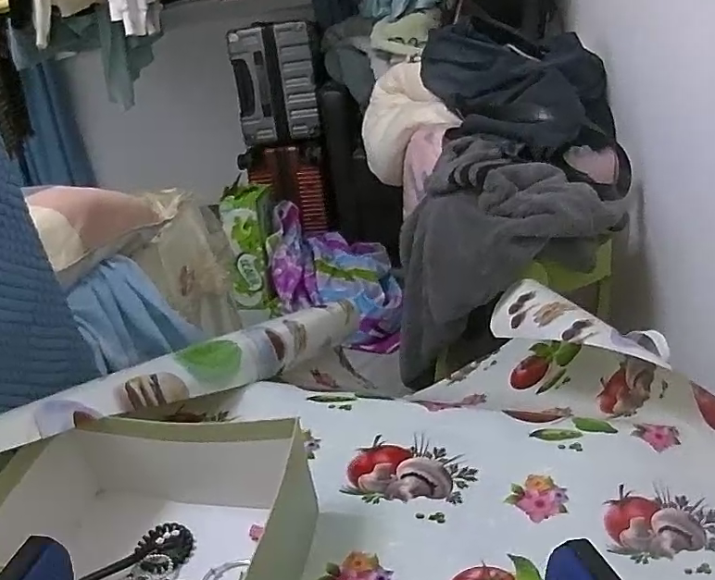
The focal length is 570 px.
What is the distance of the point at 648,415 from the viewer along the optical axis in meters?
0.579

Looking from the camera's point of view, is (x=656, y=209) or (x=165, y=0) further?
(x=165, y=0)

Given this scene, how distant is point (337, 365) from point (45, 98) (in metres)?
2.121

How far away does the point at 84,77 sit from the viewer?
7.569ft

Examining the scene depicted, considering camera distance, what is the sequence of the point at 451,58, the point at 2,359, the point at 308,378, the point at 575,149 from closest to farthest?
the point at 2,359, the point at 308,378, the point at 575,149, the point at 451,58

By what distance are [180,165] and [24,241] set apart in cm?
209.0

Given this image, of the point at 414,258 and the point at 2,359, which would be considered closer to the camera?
the point at 2,359

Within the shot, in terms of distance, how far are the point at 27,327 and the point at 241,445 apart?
0.935 ft

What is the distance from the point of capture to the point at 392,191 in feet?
5.541

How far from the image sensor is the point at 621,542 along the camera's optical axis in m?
0.417

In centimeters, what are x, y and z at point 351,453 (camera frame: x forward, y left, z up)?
(53.6, 0.5, -15.8)

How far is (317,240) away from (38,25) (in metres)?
1.051

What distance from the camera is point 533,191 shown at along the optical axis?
0.873 m

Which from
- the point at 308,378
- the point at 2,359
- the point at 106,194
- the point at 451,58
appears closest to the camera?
the point at 2,359

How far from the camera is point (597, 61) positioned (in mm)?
1176

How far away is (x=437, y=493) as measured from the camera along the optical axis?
1.578 feet

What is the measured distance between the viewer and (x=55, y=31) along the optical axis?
172.4cm

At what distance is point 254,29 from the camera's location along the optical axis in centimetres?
163.2

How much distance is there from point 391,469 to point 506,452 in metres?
0.114

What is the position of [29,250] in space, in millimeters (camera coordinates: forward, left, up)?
(542, 349, 54)

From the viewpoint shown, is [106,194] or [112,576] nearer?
[112,576]

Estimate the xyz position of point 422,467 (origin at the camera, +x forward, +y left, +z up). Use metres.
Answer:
(0.512, -0.063, -0.164)

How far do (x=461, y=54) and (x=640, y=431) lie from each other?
0.913m
